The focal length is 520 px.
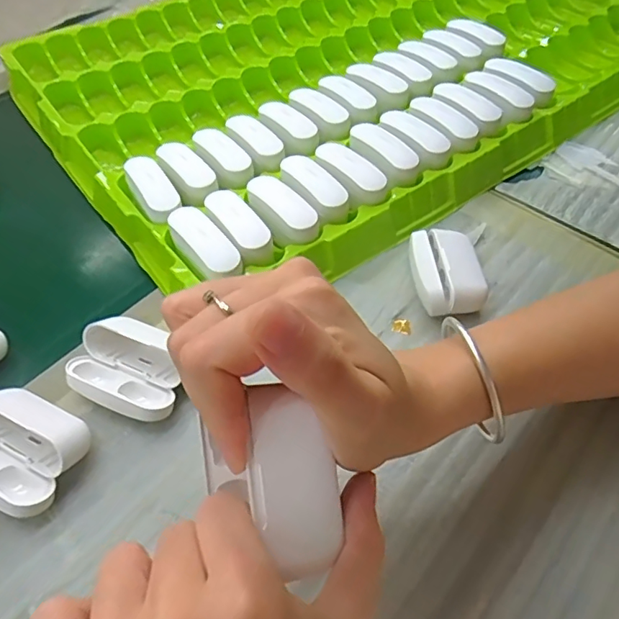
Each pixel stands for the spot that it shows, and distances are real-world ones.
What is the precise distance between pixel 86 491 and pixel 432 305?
223 millimetres

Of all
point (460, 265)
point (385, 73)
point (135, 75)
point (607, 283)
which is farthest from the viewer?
point (135, 75)

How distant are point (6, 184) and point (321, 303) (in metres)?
0.385

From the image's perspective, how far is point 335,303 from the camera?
0.164 meters

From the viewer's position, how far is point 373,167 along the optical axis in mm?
367

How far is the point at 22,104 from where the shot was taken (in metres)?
0.486

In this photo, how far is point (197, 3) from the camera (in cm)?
56.4

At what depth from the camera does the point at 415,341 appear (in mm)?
327

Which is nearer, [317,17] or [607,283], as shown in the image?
[607,283]

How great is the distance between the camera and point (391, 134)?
38.7cm

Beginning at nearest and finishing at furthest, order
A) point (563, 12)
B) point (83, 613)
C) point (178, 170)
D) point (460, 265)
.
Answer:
point (83, 613) → point (460, 265) → point (178, 170) → point (563, 12)

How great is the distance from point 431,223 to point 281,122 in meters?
0.142

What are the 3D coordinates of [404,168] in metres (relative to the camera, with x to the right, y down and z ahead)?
(0.068, -0.101, 0.369)

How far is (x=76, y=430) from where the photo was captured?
0.275 m

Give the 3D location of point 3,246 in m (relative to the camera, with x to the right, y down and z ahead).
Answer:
(-0.232, -0.048, 0.398)

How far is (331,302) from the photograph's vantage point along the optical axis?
0.163 m

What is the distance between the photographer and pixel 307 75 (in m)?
0.511

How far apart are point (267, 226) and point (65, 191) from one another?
0.195 metres

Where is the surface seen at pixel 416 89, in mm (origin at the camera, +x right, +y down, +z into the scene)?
(92, -188, 442)

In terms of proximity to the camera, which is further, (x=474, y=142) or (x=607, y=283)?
(x=474, y=142)

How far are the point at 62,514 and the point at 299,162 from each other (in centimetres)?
26.2

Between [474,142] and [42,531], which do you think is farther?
[474,142]

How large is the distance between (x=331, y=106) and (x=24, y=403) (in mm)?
308
